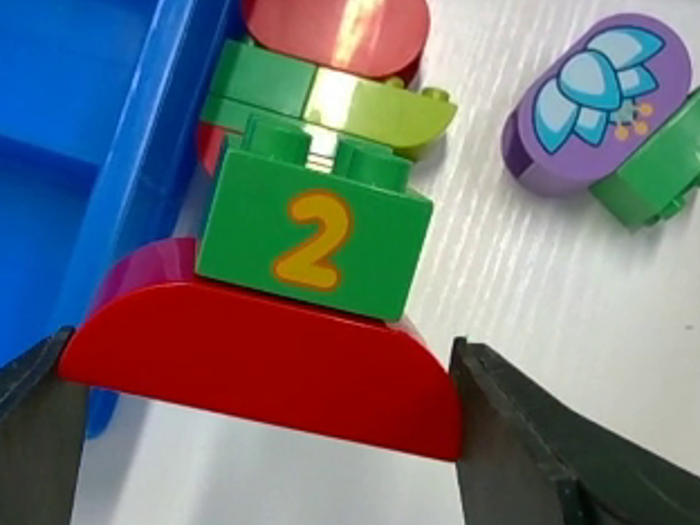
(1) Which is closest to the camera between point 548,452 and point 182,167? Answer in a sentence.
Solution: Checking point 548,452 against point 182,167, the one with less depth is point 548,452.
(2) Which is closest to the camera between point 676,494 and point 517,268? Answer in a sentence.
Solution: Checking point 676,494 against point 517,268, the one with less depth is point 676,494.
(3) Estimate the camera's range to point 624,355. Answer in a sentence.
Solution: The depth of point 624,355 is 12.1 inches.
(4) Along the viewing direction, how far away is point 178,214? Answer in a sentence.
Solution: From the viewpoint of this photo, point 178,214 is 11.8 inches away.
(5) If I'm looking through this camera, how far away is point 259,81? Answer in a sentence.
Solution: The depth of point 259,81 is 11.2 inches.
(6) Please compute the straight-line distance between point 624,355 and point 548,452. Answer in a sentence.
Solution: The 3D distance between point 624,355 and point 548,452 comes to 8.8 inches.
